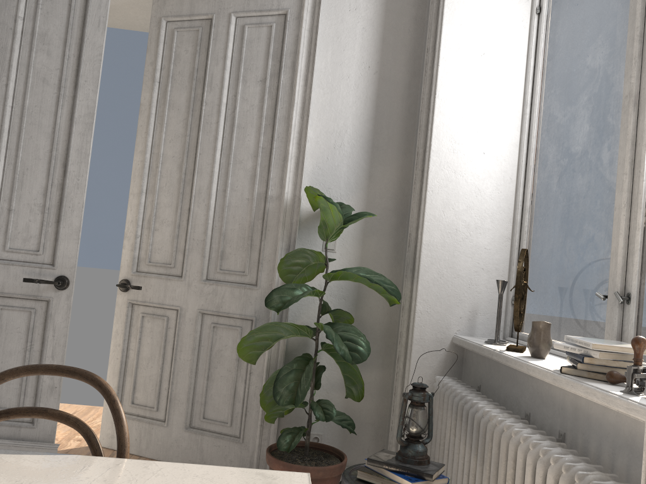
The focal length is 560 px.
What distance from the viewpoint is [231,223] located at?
3249mm

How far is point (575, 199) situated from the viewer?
234cm

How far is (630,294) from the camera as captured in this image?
187 centimetres

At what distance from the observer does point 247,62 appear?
3305 millimetres

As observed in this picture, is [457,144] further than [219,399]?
No

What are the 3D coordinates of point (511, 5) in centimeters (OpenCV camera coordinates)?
(98, -125, 289)

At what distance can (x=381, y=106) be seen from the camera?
3.19 m

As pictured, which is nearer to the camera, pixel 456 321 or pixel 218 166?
pixel 456 321

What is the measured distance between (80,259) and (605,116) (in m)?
44.5

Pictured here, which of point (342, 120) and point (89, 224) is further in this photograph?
point (89, 224)

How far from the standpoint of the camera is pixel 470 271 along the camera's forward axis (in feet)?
9.22

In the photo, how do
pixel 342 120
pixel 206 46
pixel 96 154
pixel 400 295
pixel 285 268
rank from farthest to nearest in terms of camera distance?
pixel 96 154 → pixel 206 46 → pixel 342 120 → pixel 285 268 → pixel 400 295

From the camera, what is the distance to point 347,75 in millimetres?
3184

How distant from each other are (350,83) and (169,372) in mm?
1986

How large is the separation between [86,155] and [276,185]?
1053 mm

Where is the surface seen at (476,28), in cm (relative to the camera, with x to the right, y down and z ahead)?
(79, -112, 287)

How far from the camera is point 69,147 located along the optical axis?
3087mm

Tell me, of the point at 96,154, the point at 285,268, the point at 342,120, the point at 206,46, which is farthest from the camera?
the point at 96,154

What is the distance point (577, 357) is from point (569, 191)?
93 cm

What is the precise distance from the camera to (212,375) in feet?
10.5

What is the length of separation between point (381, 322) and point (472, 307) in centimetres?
55

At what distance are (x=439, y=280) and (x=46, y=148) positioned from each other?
7.34ft

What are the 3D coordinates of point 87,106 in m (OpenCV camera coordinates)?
(-1.30, -0.78, 3.09)
